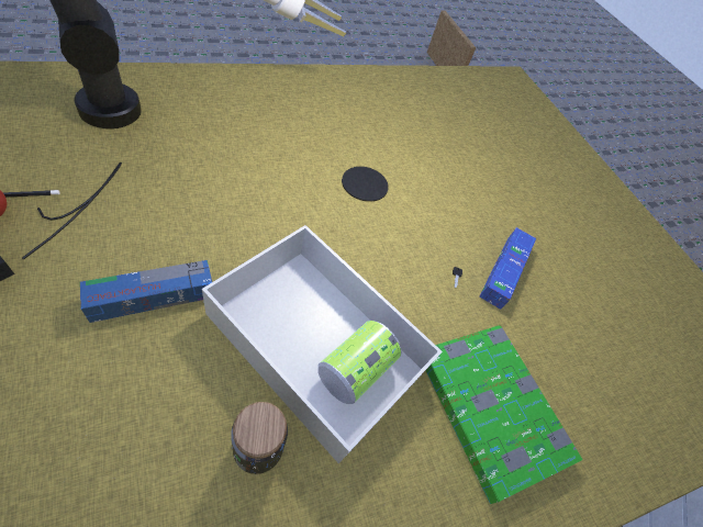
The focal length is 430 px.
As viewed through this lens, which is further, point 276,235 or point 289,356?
point 276,235

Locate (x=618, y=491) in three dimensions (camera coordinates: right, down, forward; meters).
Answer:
(0.399, 0.340, 0.635)

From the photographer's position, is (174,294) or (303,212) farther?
(303,212)

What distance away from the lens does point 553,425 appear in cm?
64.6

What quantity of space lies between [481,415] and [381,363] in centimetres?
17.4

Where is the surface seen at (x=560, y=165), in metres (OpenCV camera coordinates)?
(0.539, -0.253, 1.096)

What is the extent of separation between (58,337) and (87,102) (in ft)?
1.617

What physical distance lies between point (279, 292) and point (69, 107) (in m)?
0.606

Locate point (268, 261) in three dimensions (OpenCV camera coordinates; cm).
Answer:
(-13.5, -0.3, 69.4)

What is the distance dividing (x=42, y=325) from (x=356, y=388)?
1.499ft

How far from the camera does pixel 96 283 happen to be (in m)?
0.614

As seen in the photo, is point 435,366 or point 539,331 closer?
point 435,366

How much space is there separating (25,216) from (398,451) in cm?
70.3

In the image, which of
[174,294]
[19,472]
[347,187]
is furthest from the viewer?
[347,187]

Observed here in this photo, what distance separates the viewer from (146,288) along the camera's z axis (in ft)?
2.052

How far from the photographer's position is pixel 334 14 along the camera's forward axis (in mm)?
920

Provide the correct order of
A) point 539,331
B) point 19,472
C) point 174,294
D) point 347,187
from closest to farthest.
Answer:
point 19,472 → point 174,294 → point 539,331 → point 347,187

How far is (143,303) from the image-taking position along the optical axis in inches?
24.82

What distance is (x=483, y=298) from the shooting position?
0.790 m

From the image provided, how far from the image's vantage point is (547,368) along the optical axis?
734mm

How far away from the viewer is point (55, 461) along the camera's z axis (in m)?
0.518

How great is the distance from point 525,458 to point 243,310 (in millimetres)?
474

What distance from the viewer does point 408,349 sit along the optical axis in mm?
681
